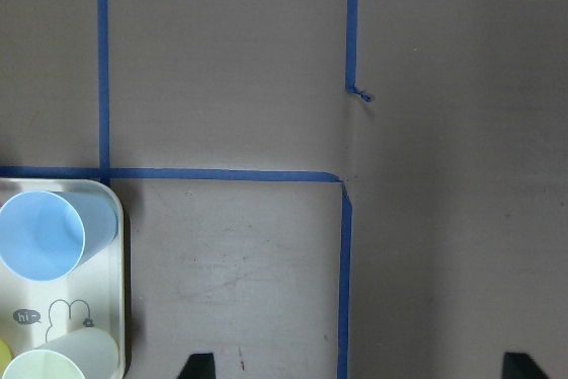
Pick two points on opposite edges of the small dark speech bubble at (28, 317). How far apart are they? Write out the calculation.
Real size: about 2.8 cm
Edge pixels: (13, 317), (39, 317)
Apparent size = 39 - 13 = 26 px
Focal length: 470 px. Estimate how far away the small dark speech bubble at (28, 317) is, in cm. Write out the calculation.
Depth = focal length * real size / apparent size = 470 * 2.8 / 26 = 50.6 cm
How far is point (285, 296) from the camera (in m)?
0.473
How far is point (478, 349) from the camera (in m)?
0.476
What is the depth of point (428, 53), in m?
0.452
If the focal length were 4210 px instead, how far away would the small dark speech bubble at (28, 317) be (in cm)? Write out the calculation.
Depth = focal length * real size / apparent size = 4210 * 2.8 / 26 = 453.4 cm
